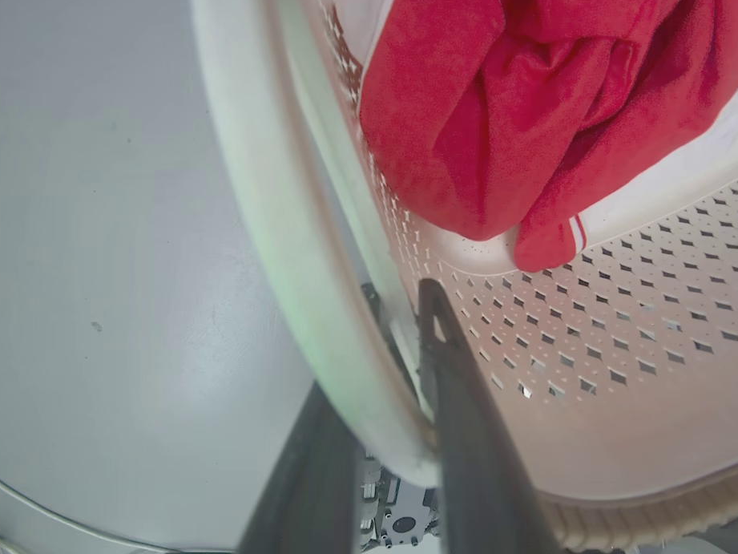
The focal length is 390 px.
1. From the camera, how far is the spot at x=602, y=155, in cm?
Relative to the camera, the spot at x=602, y=155 sits at a depth of 20.6 cm.
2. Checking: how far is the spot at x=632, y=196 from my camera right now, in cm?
The estimated depth of the spot at x=632, y=196 from the camera is 26.6 cm.
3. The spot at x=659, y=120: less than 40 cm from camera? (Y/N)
Y
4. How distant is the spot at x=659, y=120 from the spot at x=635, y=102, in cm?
Measured in 3D, the distance from the spot at x=635, y=102 to the spot at x=659, y=120 is 1.9 cm.
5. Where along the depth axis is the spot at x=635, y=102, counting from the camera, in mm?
The z-distance from the camera to the spot at x=635, y=102 is 190 mm.
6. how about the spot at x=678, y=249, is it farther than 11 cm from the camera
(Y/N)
Y
